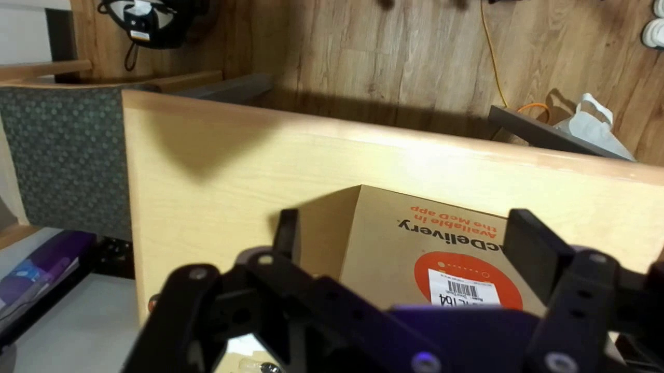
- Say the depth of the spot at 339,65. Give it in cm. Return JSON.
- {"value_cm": 128.7}
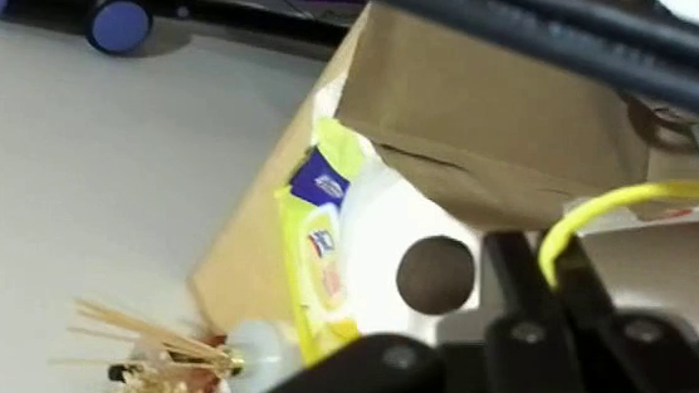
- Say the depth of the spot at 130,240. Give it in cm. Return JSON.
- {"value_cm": 104.8}
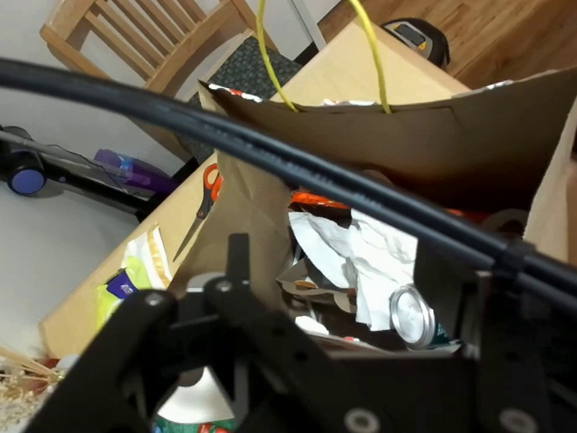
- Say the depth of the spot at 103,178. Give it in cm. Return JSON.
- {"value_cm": 143.9}
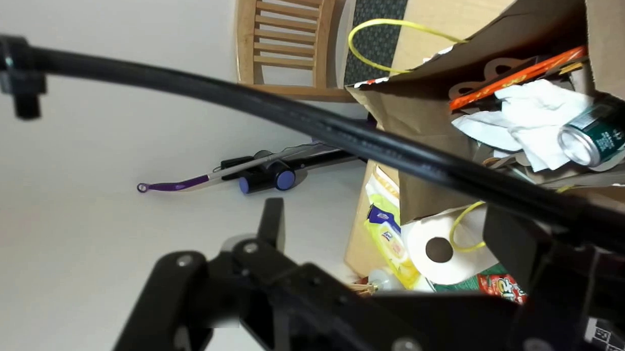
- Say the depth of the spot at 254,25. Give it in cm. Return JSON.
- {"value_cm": 132.8}
